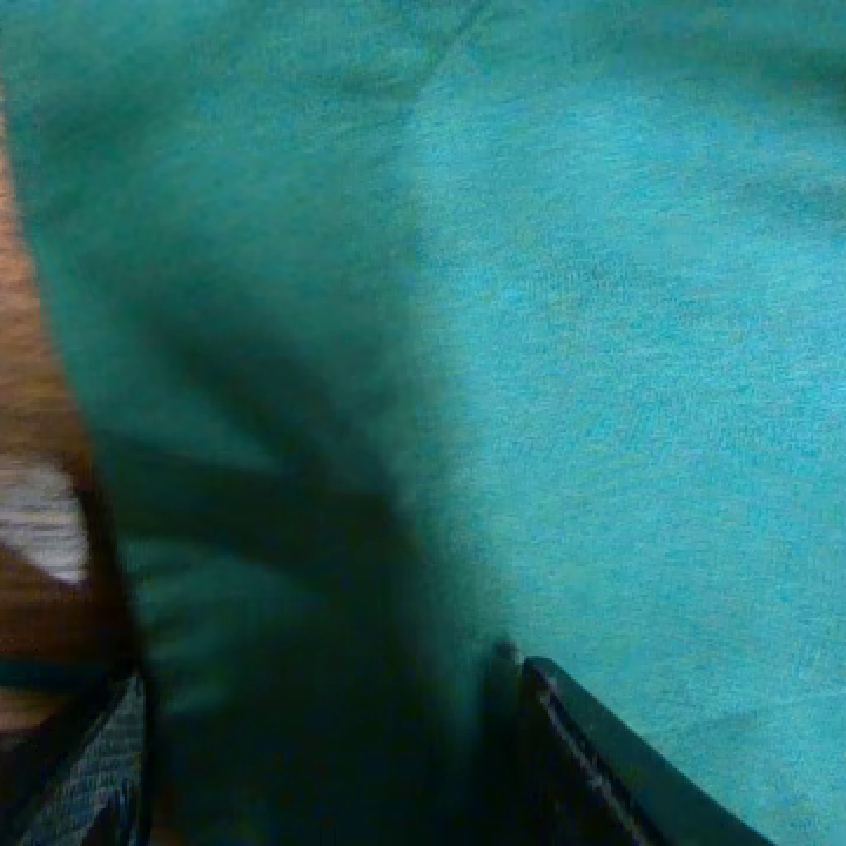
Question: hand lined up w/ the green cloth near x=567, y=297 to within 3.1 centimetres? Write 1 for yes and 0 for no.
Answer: 0

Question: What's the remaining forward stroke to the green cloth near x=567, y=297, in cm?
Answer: about 3.2 centimetres

